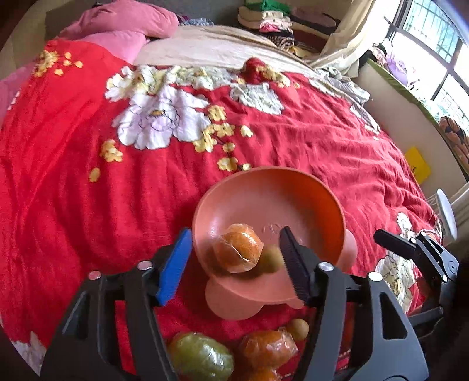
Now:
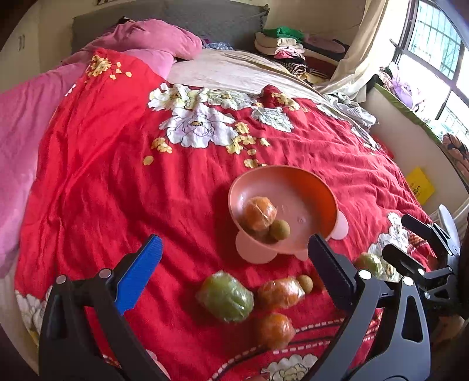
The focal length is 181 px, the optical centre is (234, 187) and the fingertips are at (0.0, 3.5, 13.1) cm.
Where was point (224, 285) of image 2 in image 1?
[194, 355]
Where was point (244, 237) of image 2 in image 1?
[216, 288]
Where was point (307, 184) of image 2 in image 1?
[304, 190]
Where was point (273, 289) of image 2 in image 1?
[257, 353]
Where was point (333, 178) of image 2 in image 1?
[337, 176]
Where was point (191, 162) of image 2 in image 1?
[145, 172]
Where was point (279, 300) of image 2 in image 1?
[265, 366]
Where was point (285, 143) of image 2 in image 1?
[274, 130]
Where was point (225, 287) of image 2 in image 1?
[194, 357]
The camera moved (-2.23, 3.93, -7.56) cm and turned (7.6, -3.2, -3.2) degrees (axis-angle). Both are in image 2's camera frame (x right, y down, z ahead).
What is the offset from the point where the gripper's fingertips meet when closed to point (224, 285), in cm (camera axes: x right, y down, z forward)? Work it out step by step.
Same point in image 1: (194, 355)
Lens distortion: too large to triangulate
Depth by eye ≈ 14.6 cm
Right of the camera ≈ -0.9 cm
Down from the camera ≈ 8.9 cm
From the fingertips = (right, down, depth) - fingertips = (-0.9, 8.9, 14.6) - (0.0, 3.5, 13.1) = (-0.9, 5.4, 1.5) cm
If I closed now, would that point be between the fingertips? no
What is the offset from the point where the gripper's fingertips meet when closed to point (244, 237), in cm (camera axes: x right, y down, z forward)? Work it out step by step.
Same point in image 1: (216, 288)
Lens distortion: too large to triangulate
Depth by eye ≈ 19.1 cm
Right of the camera = (x - centre x) * depth / focal length = (244 - 234) * 19.1 / 181 = 1.1 cm
Down from the camera = (y - centre y) * depth / focal length = (237 - 187) * 19.1 / 181 = 5.3 cm
From the fingertips = (right, down, depth) - fingertips = (1.1, 5.3, 19.1) - (0.0, 3.5, 13.1) = (1.1, 1.8, 6.0) cm
If I closed now, would that point be between the fingertips? no
